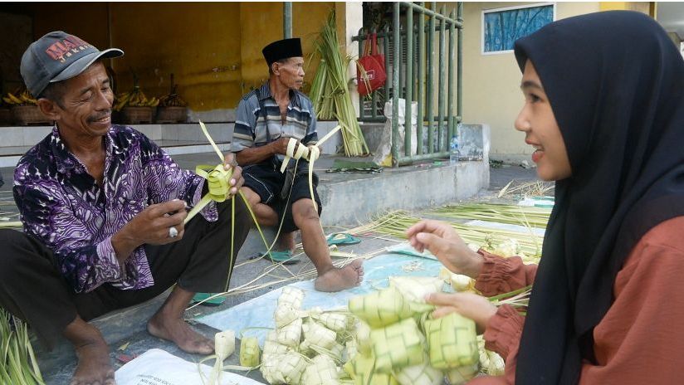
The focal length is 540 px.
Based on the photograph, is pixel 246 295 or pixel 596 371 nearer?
pixel 596 371

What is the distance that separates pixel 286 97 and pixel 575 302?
248cm

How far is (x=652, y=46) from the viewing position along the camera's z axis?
3.64ft

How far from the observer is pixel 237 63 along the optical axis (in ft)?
26.0

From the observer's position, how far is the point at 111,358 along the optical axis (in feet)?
6.92

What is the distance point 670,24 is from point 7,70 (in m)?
14.0

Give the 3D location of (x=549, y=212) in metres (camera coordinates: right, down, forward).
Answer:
(1.72, 0.17, 4.48)

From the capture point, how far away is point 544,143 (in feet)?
4.00

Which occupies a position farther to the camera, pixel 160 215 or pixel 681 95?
pixel 160 215

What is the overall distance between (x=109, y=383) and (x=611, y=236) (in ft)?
5.29

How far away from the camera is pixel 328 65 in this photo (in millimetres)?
6445

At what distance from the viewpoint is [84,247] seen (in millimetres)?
1872

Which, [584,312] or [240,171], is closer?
[584,312]

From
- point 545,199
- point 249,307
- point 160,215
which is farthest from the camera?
point 545,199

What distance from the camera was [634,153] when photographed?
1124 millimetres

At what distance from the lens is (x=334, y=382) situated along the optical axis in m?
1.68

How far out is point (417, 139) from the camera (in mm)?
5809

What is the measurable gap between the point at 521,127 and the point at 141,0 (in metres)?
8.01

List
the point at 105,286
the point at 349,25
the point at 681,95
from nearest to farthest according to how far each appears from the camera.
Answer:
the point at 681,95 → the point at 105,286 → the point at 349,25

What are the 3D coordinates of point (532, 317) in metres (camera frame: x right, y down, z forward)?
(0.44, 0.29, 1.26)

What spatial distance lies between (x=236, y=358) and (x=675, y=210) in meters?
1.59

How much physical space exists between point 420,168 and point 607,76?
425cm

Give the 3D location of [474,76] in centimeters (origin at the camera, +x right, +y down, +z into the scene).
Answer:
(226, -198, 922)
